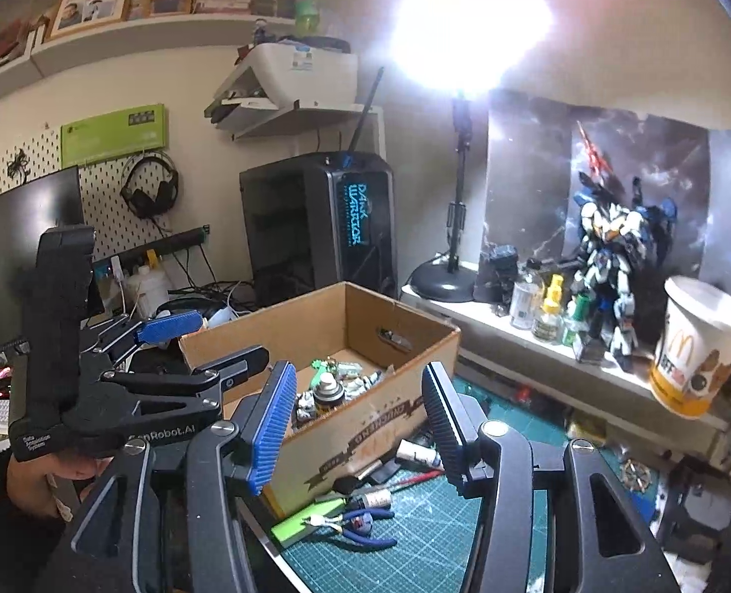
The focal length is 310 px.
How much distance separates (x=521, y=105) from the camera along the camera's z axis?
0.41 meters

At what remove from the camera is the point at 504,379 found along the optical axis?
545 millimetres

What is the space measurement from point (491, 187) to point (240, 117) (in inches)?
23.48

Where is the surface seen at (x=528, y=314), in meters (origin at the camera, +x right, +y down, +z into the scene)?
(0.255, 0.029, 0.436)

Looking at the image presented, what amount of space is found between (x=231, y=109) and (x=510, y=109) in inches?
23.45

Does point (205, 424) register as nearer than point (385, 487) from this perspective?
Yes

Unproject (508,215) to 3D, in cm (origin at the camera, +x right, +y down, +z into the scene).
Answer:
(24.7, -13.9, 48.2)

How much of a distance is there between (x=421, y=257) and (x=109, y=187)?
3.261 feet

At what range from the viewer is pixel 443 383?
3.92 inches

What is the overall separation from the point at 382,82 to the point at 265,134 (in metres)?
0.40

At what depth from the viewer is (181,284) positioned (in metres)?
0.94

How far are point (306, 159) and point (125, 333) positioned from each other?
51.7cm

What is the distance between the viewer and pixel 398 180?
0.76 m

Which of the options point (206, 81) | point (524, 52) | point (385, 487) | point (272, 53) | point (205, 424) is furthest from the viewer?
point (206, 81)

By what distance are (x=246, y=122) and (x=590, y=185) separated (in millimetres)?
780

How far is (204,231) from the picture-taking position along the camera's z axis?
94.9cm

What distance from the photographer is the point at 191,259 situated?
3.079ft

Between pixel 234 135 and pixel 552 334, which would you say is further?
pixel 234 135

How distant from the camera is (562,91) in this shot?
387mm

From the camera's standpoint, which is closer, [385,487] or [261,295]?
[385,487]

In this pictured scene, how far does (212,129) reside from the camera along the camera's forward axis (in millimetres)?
852

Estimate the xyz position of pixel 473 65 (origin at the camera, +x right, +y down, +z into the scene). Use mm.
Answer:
(204, -427, 431)

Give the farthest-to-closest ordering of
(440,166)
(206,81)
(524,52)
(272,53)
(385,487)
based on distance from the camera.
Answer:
(206,81) → (440,166) → (272,53) → (524,52) → (385,487)
